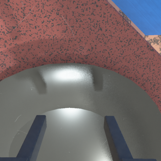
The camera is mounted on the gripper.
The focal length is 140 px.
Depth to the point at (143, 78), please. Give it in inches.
6.7 in from the camera.
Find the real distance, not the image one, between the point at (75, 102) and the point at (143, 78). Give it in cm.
It comes to 8.5 cm.
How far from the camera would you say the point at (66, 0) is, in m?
Roughly 0.137 m from the viewpoint.
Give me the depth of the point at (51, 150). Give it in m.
It's roughly 0.179 m from the lens.
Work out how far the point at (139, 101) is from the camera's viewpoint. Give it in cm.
16.3 cm from the camera.
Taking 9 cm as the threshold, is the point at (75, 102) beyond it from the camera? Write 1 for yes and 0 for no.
1
